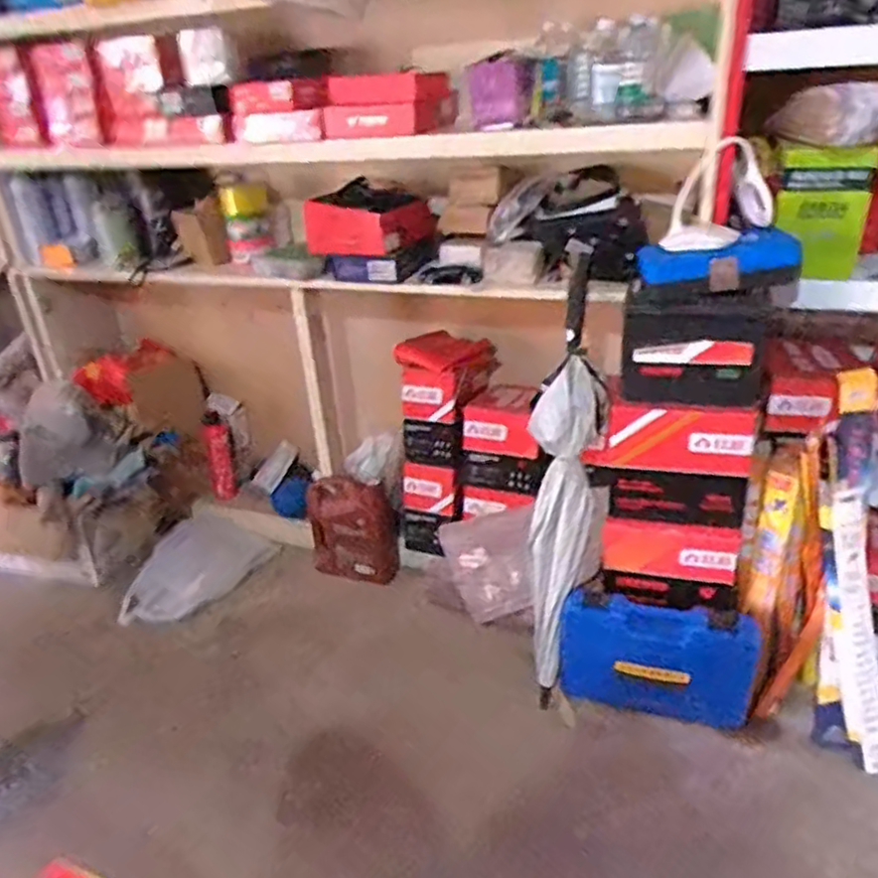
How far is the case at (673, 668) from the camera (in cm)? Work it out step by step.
Endpoints: (560, 644), (759, 676)
Physical size ≈ 41.7 cm
Size in pixels = sqrt((759 - 560)^2 + (676 - 644)^2) = 202 px
Focal length ≈ 700 px
Depth = focal length * physical size / size in pixels = 700 * 41.7 / 202 = 144.5 cm
